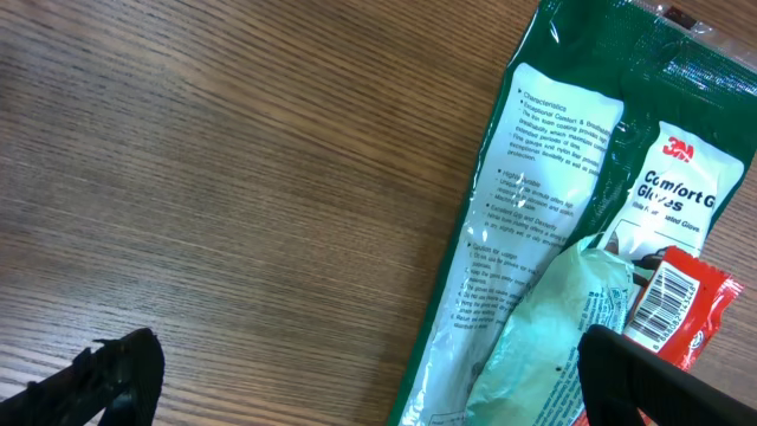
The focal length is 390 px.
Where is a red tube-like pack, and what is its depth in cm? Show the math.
Location: (687, 296)
Edges: (645, 288), (717, 329)
Size in pixels = √((717 − 645)² + (329 − 288)²) = 83 px
True size ≈ 3.1 cm
Distance from the camera = focal length × true size / size in pixels = 390 × 3.1 / 83 = 14.6 cm
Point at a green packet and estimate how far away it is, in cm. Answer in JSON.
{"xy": [616, 154], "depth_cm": 16.7}
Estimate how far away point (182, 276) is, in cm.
16.1
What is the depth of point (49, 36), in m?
0.136
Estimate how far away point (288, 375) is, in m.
0.178
